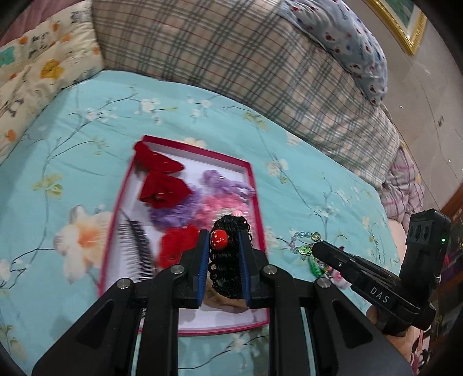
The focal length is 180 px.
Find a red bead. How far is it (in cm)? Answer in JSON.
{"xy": [219, 239], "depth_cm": 11.3}
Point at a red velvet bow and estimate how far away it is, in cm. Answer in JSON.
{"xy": [163, 189], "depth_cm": 21.6}
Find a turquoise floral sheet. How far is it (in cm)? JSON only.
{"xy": [113, 102], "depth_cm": 30.1}
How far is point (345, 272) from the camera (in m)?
0.13
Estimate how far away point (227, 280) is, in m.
0.12
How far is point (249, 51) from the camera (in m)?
0.34
